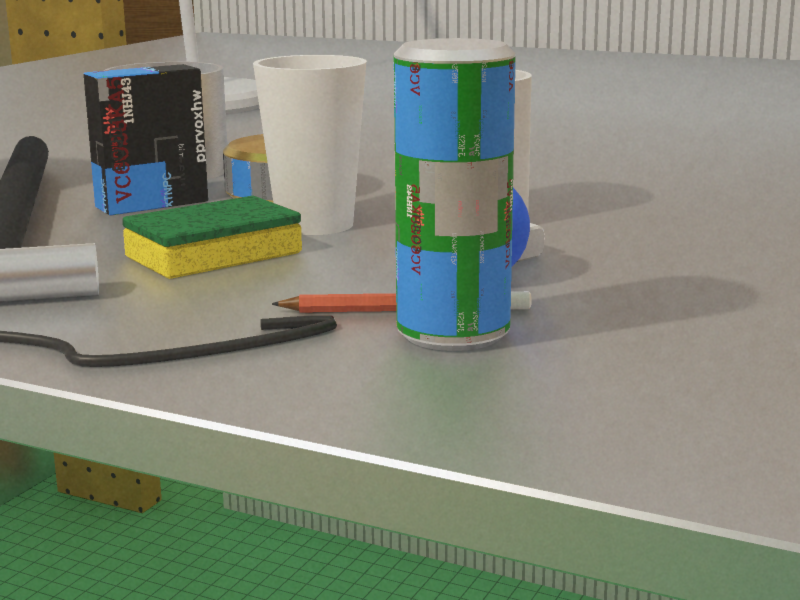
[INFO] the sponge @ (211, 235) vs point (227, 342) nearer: point (227, 342)
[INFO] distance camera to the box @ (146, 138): 79.9 centimetres
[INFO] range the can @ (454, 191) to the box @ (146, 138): 33.2 centimetres
